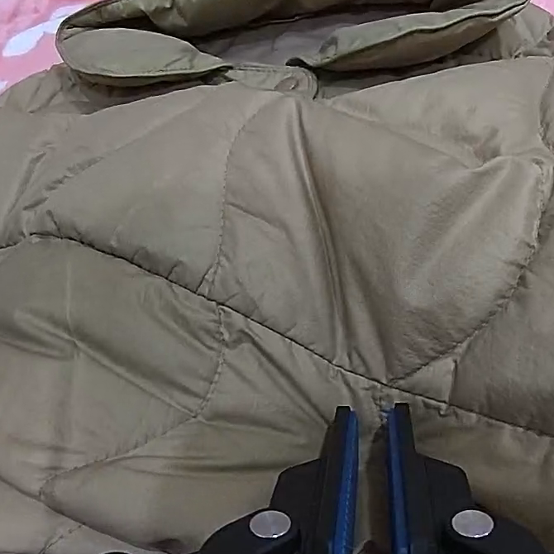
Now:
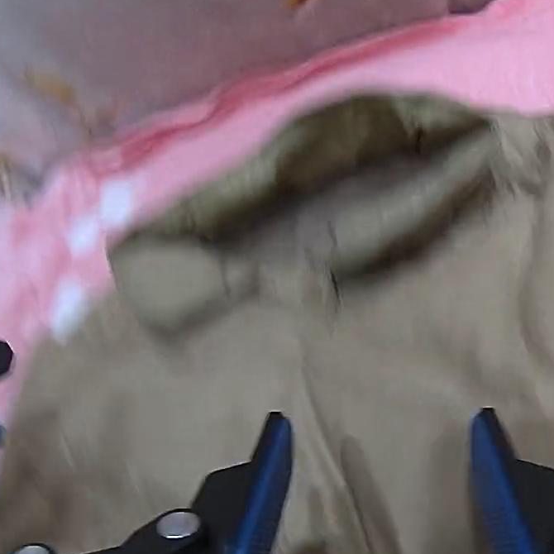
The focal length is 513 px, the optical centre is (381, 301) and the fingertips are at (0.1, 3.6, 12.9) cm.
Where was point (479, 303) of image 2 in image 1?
[498, 102]
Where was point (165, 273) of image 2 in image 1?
[127, 43]
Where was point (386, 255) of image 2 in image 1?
[379, 65]
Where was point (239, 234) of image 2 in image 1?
[213, 38]
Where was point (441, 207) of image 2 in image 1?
[454, 37]
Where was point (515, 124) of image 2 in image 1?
[533, 6]
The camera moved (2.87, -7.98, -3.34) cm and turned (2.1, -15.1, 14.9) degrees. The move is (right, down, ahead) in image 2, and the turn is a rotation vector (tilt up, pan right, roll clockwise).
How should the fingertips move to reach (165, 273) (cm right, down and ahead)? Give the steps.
In image 1: (127, 43)
Lens distortion: too large to triangulate
Depth ~ 29.5 cm
Right of the camera ~ -13.2 cm
Down from the camera ~ -1.7 cm
From the fingertips = (right, down, depth) - fingertips = (-13.2, -1.7, 29.5) - (0.1, 3.6, 12.9) = (-13.3, -5.3, 16.6) cm
Between the fingers? no
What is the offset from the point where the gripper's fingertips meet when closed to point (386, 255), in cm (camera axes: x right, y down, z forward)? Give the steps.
In image 1: (379, 65)
Lens distortion: too large to triangulate
Depth ~ 24.3 cm
Right of the camera = (x - centre x) * depth / focal length = (386 - 381) * 24.3 / 513 = 0.2 cm
Down from the camera = (y - centre y) * depth / focal length = (255 - 301) * 24.3 / 513 = -2.2 cm
From the fingertips = (right, down, depth) - fingertips = (0.2, -2.2, 24.3) - (0.1, 3.6, 12.9) = (0.1, -5.8, 11.4) cm
Between the fingers? no
